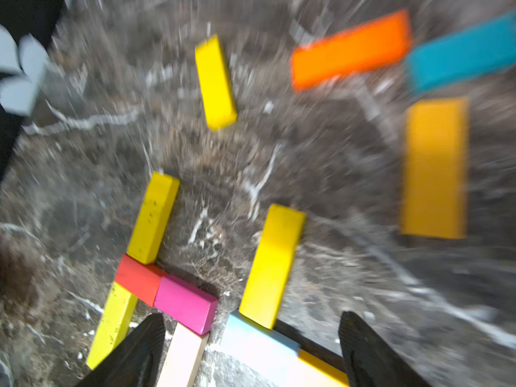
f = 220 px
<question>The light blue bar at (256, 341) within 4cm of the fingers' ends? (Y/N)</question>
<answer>N</answer>
